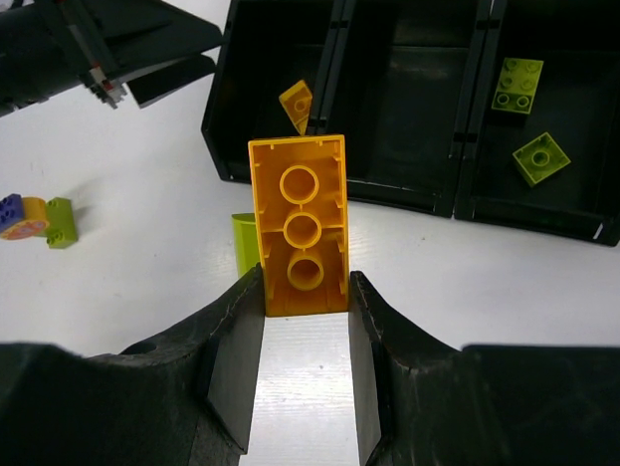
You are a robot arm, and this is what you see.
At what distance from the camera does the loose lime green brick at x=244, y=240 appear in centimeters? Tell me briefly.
16.1 cm.
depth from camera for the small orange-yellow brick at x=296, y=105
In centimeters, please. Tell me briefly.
It's roughly 40.1 cm from the lens.
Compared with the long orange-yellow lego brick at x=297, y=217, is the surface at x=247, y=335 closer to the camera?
yes
